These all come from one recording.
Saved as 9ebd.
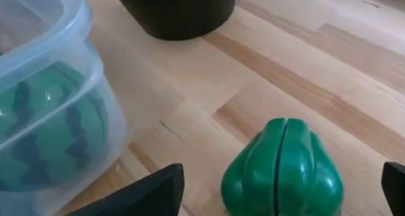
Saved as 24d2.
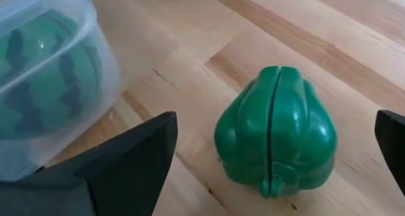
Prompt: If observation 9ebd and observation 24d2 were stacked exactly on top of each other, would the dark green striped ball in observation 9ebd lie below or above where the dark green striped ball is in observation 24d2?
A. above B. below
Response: B

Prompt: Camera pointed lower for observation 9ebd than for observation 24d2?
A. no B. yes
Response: A

